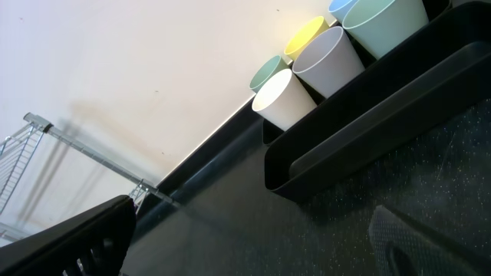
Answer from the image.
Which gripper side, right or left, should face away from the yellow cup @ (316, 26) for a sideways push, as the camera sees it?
Left.
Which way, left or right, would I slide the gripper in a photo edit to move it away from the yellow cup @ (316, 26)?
Left.
